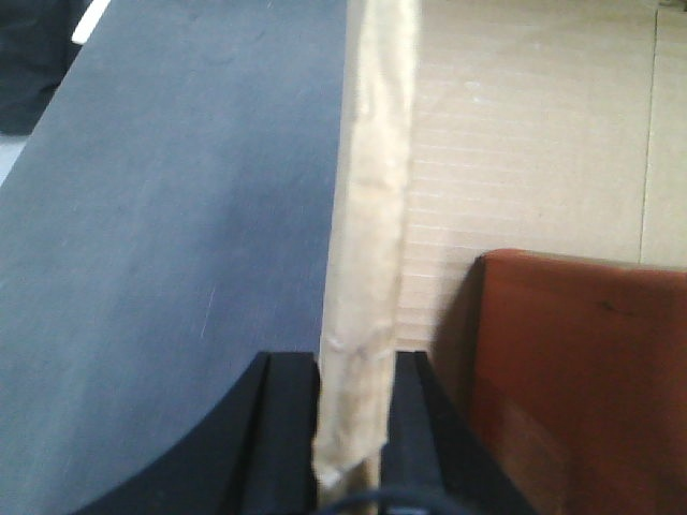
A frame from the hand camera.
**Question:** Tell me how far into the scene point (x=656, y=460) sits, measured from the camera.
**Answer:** 5.7in

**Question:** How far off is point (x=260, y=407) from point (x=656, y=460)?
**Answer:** 4.6in

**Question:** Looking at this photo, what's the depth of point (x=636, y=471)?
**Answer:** 5.9in

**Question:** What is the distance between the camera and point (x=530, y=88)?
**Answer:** 10.6in

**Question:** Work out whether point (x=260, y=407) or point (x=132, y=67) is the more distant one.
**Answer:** point (x=132, y=67)

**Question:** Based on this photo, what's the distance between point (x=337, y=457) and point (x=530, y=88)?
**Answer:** 9.4in

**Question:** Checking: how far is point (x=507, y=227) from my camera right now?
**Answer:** 10.4in

